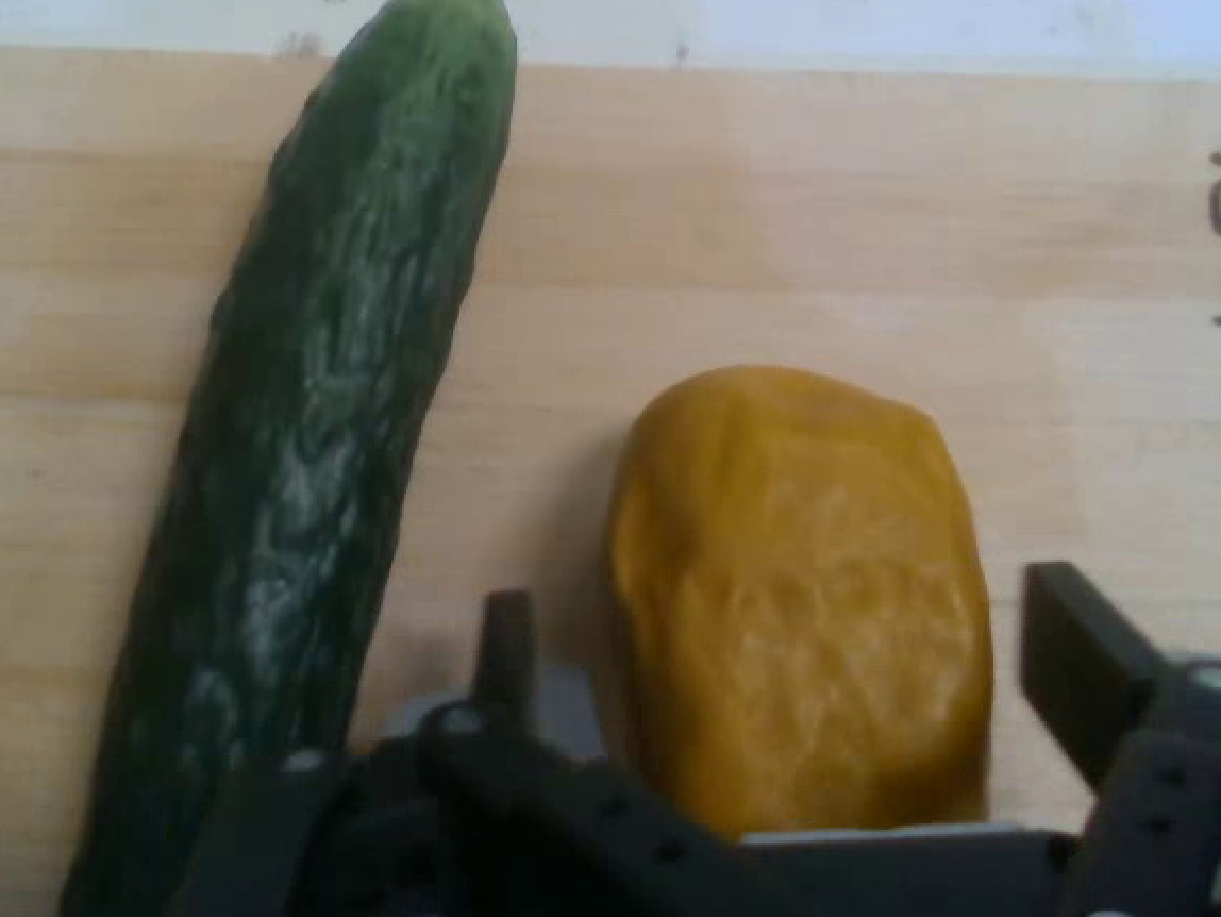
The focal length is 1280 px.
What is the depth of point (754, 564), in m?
0.18
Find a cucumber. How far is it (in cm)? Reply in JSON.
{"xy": [318, 479], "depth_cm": 20.1}
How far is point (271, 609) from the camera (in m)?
0.19
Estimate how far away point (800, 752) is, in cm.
17.3
